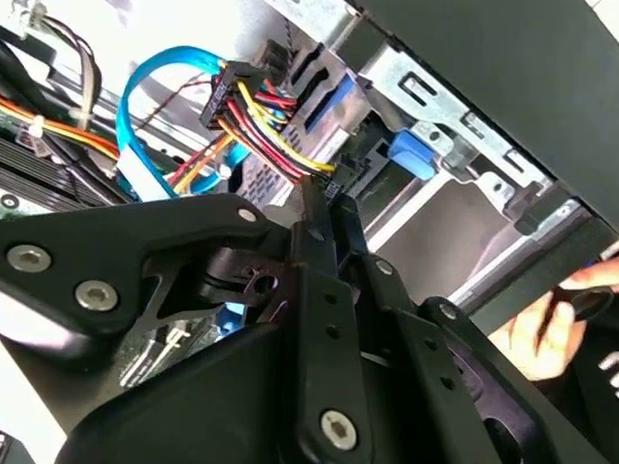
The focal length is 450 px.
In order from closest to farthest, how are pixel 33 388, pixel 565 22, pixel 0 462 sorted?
pixel 33 388, pixel 565 22, pixel 0 462

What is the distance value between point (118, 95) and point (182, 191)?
8.7cm

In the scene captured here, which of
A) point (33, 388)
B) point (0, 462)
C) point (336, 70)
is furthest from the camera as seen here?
point (0, 462)

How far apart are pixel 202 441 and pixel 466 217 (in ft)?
0.632

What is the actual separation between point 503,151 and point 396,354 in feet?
0.279

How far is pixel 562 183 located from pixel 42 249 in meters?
0.153

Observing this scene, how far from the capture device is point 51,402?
0.062 m

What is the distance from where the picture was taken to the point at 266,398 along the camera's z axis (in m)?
0.072

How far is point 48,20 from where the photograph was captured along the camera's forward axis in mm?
216

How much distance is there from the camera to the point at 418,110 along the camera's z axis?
13.4 centimetres

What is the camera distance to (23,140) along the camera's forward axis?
0.266 metres

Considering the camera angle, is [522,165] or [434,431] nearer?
[434,431]

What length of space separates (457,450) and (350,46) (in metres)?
0.098

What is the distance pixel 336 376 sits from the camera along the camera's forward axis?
0.074 m

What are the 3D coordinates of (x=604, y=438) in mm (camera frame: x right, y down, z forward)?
(388, 272, 605)

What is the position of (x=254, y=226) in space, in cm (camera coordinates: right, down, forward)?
(-1.4, -0.1, 11.0)

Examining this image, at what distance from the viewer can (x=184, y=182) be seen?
0.244m

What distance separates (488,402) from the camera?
10.5cm

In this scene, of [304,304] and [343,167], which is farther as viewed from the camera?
[343,167]

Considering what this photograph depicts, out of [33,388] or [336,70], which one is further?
[336,70]

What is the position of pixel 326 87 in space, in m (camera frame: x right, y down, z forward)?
(0.007, -0.062, 0.195)

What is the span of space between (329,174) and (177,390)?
10.8cm

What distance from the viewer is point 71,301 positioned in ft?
0.216
